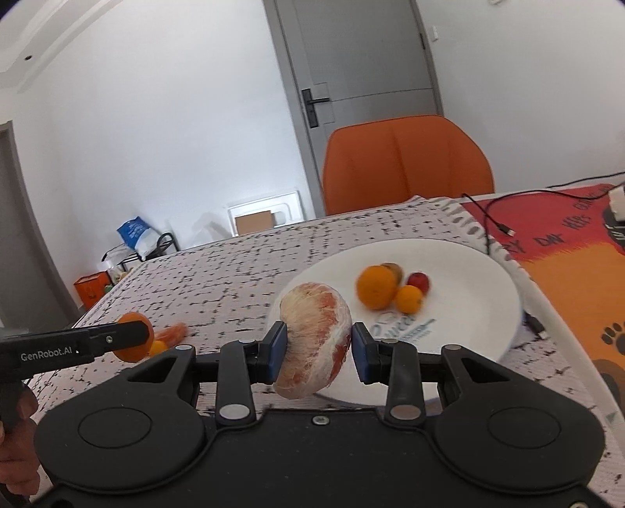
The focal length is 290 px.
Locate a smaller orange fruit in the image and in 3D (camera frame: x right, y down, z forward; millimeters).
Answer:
(408, 299), at (75, 35, 240)

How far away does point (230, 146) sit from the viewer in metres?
1.617

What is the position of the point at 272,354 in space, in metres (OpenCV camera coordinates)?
(-0.017, 0.034, 0.097)

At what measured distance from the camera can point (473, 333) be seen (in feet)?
0.652

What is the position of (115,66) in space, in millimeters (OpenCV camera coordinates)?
(-1433, -1336, 1307)

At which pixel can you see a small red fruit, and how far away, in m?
[418,281], 0.258 m

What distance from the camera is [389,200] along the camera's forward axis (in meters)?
0.751

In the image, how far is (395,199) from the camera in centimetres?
75.6

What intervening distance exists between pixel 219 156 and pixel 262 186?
335 millimetres

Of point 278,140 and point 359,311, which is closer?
point 359,311

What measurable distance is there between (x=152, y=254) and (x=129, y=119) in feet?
3.144

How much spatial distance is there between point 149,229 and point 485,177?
198.7 centimetres

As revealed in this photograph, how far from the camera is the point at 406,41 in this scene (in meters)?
1.299

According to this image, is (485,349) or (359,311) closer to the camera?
(485,349)

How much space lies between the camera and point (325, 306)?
0.420 ft

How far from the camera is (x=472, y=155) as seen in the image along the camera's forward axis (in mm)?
681

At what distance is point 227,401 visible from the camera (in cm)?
6.0

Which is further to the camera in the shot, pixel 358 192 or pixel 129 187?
pixel 129 187

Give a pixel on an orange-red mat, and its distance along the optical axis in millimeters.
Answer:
[566,250], 275 millimeters

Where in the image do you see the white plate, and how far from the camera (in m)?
[468, 312], 0.219 m

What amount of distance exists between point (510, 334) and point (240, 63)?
1810 mm

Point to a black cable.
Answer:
[496, 220]
